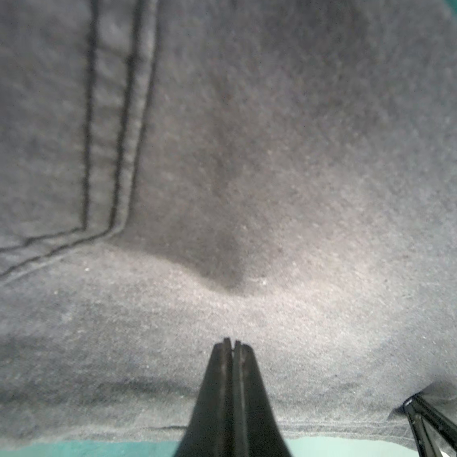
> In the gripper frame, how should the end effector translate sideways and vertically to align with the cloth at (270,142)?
right by 0.4 inches, up by 2.7 inches
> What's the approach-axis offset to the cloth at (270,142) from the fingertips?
0.9 inches
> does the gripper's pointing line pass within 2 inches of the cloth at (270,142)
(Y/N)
N
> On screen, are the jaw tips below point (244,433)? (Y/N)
N
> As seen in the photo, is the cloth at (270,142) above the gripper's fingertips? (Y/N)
Y
